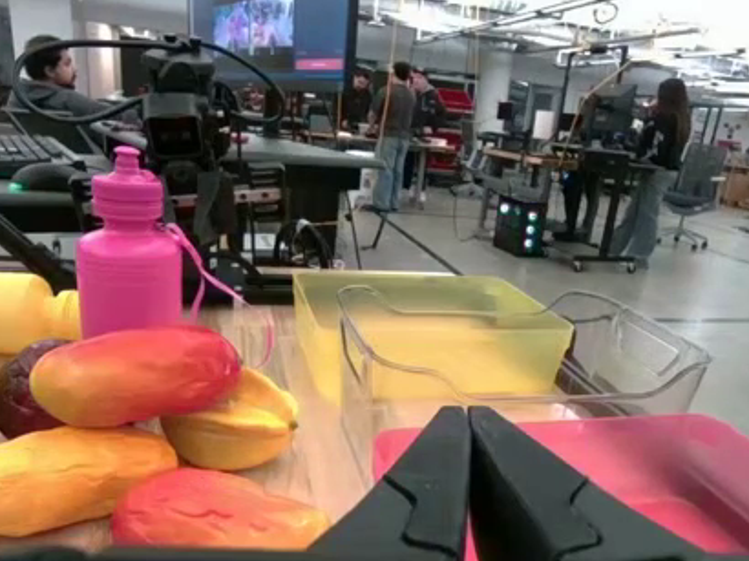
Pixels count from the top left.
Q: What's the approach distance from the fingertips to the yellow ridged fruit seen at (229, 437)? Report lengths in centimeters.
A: 23.4 cm forward.
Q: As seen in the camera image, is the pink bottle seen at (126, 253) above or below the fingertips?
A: In the camera image, the pink bottle seen at (126, 253) is above the fingertips.
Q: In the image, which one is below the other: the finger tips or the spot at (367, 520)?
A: The spot at (367, 520) appears below the finger tips in the image.
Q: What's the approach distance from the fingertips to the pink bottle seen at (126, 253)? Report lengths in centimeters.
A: 29.2 cm forward.
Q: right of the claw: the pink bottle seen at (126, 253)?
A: No
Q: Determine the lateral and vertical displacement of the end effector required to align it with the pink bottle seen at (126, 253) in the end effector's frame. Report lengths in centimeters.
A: You'd move 20.1 cm left and 3.7 cm down.
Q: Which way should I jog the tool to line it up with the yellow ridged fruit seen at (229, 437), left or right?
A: Left for the yellow ridged fruit seen at (229, 437).
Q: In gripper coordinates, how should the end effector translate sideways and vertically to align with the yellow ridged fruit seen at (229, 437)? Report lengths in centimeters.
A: Move 12.7 cm left and 14.4 cm down.
